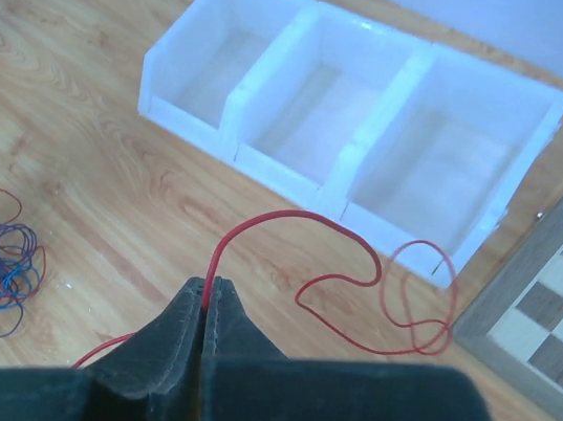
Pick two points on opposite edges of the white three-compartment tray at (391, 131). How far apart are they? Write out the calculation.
Physical span ≈ 36.2 cm
Edge pixels: (151, 49), (516, 188)
Span in the image = √((516 - 151)² + (188 - 49)²) = 391 px
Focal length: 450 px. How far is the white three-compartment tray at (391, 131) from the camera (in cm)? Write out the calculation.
Depth = focal length × physical span / span in the image = 450 × 36.2 / 391 = 41.7 cm
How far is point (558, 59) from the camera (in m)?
0.44
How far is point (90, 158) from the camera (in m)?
0.53
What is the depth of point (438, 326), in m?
0.39
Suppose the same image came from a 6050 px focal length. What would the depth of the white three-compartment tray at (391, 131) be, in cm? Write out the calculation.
Depth = focal length × physical span / span in the image = 6050 × 36.2 / 391 = 560.1 cm
